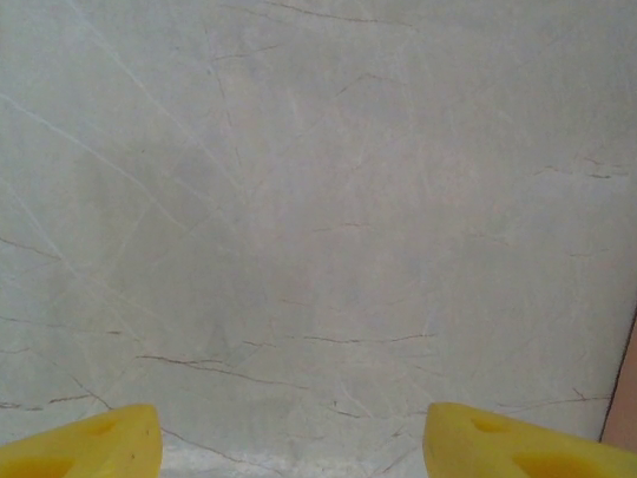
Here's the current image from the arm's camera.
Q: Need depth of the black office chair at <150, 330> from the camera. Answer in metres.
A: not visible
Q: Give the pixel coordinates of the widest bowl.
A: widest bowl not visible
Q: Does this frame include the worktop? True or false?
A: true
